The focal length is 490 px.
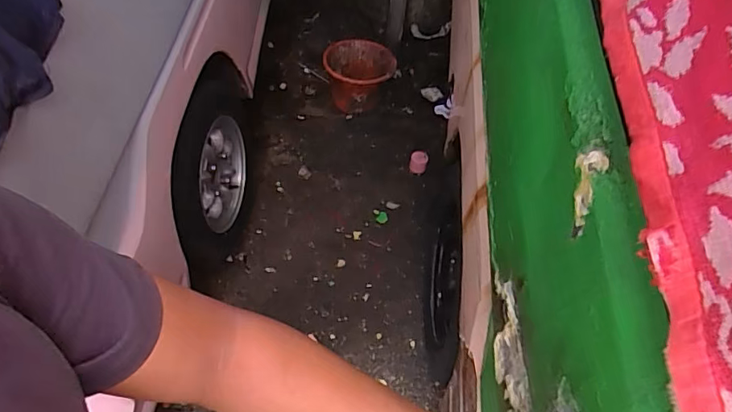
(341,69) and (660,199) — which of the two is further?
(341,69)

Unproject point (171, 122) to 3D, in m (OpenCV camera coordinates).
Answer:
(-0.415, -0.179, 1.022)

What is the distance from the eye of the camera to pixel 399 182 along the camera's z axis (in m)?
1.679

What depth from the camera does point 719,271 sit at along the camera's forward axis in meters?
0.284

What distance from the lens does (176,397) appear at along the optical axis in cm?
34.1

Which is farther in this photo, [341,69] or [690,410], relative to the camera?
[341,69]

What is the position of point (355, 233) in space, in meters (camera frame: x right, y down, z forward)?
(-0.036, 0.088, 1.558)

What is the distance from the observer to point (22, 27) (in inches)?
22.48

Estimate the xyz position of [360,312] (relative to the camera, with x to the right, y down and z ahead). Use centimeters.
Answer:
(-1.9, 31.2, 143.1)

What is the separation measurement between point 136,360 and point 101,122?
2.383 feet

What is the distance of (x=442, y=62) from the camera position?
1916 millimetres

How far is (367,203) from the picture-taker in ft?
5.353

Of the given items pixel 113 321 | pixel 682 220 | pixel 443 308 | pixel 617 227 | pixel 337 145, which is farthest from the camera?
pixel 337 145

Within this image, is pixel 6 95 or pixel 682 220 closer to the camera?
pixel 682 220

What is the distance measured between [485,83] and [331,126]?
0.969m

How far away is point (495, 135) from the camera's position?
2.561 feet

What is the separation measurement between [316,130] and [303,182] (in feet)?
0.730

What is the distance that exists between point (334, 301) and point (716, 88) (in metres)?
1.219

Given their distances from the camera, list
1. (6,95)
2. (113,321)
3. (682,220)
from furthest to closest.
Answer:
(6,95), (682,220), (113,321)

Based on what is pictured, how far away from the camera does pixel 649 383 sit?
1.116ft

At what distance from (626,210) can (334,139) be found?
1421 mm

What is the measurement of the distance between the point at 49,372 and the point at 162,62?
88.1cm

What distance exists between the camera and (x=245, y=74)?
55.08 inches
